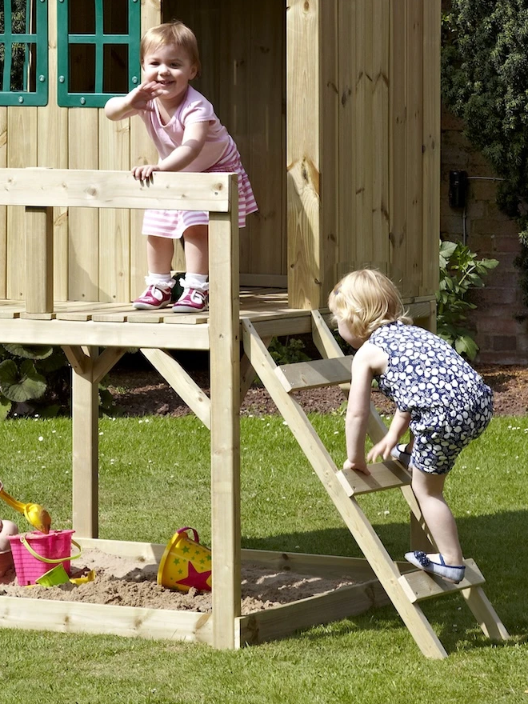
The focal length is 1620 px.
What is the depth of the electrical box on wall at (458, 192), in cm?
1214.8
